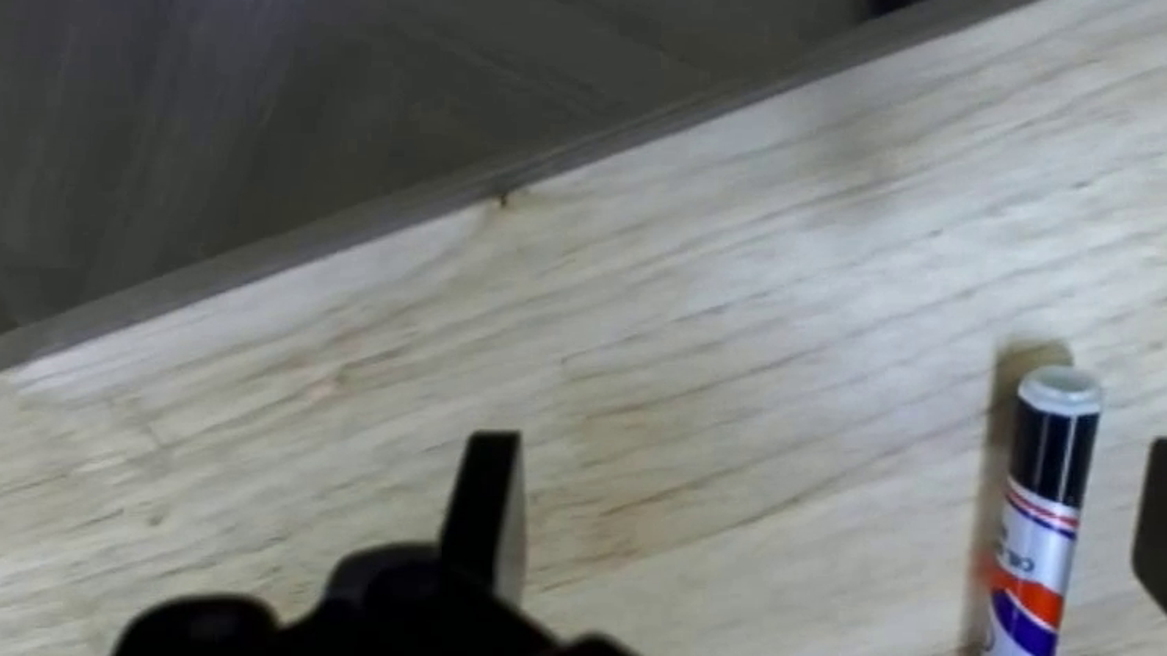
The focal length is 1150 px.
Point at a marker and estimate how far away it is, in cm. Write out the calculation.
Position in the image: (1036, 555)
Opposite edges: (998, 537), (1073, 551)
Apparent size = √((1073 - 998)² + (551 - 537)²) = 76 px
Actual size ≈ 1.5 cm
Distance from the camera = focal length × actual size / apparent size = 1150 × 1.5 / 76 = 22.7 cm
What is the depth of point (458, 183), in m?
0.226
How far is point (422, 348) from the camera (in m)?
0.226
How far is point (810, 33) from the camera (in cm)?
88.9
